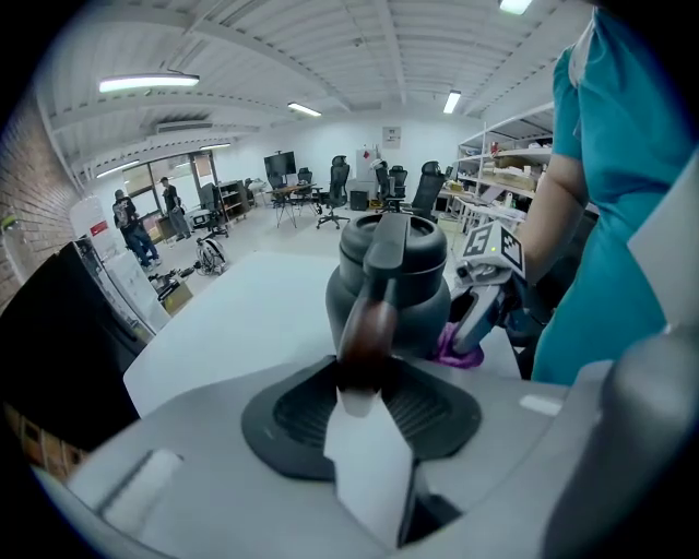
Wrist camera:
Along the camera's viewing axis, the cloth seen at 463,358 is 17 centimetres out.
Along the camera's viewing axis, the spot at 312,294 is 40 centimetres out.
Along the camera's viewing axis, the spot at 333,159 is 232 centimetres out.
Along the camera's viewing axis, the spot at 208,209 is 271 centimetres out.
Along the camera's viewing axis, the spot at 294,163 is 415 centimetres out.
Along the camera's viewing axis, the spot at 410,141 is 334 centimetres out.
